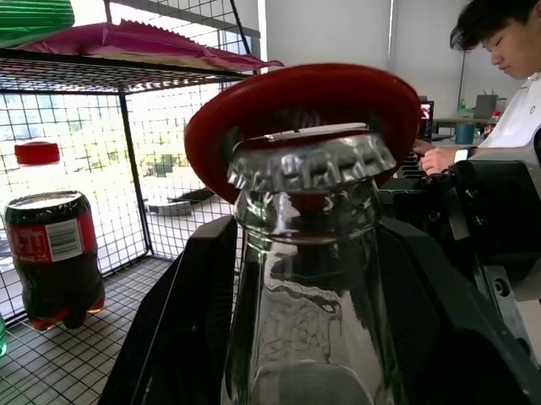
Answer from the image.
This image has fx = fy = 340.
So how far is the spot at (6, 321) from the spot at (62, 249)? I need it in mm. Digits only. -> 102
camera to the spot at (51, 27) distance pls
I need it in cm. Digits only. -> 13
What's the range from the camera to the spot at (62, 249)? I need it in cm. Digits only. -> 26
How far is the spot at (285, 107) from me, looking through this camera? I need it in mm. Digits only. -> 65
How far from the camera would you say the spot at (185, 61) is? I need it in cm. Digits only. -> 20
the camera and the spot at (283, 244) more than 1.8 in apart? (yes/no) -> yes
